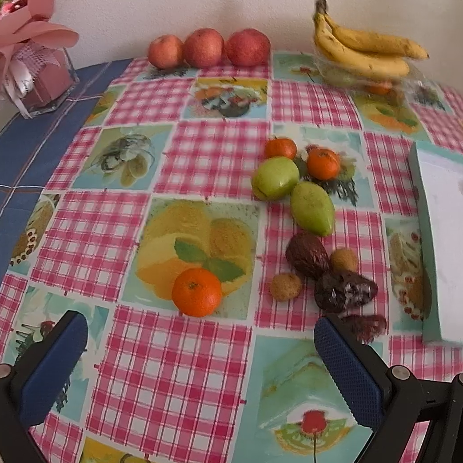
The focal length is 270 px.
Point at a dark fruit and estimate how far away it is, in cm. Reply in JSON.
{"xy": [340, 289], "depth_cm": 17.6}
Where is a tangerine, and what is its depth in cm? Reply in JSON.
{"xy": [197, 293], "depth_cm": 20.1}
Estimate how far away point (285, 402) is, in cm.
17.3
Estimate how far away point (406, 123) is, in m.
0.29
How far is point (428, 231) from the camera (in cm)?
19.3
